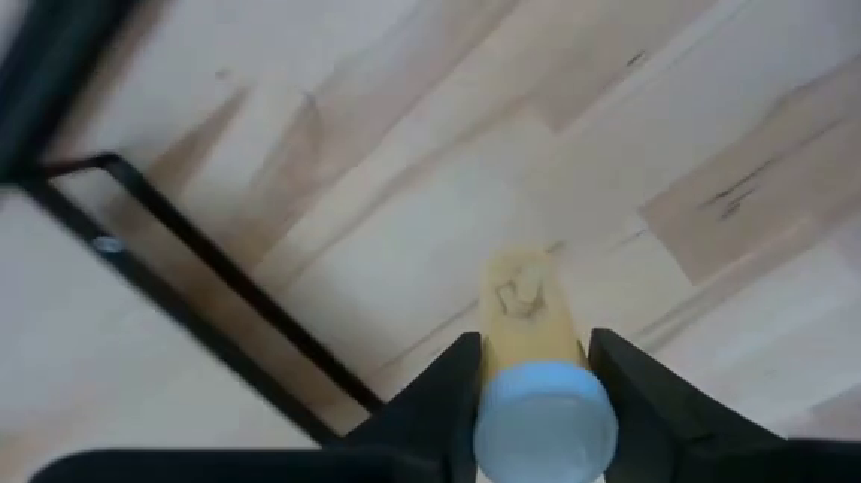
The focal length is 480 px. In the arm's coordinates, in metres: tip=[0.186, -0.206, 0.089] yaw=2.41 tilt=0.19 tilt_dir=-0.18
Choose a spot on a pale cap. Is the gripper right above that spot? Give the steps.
Pale cap: at (545, 427)
Going straight down, the gripper lands at: (527, 350)
Gap right in the picture ≈ 0.005 m
Gap up in the picture ≈ 0.007 m (as if seen from straight overhead; perspective puts the point's pixel below the landing spot)
Picture right, in the arm's axes = (cos(yaw), sin(yaw)) = (cos(2.41), sin(2.41)) = (-0.744, 0.668)
Picture up, in the arm's axes = (-sin(yaw), cos(yaw)) = (-0.668, -0.744)
Move = gap right * picture right + gap up * picture up = 0.005 * (-0.744, 0.668) + 0.007 * (-0.668, -0.744) = (-0.008, -0.002) m
Target = tip + move = (0.186, -0.206) + (-0.008, -0.002) = (0.178, -0.208) m
Distance to move = sqrt((-0.008)^2 + (-0.002)^2) = 0.008 m
Lined up (within 0.02 m)? 0.008 < 0.02, so yes
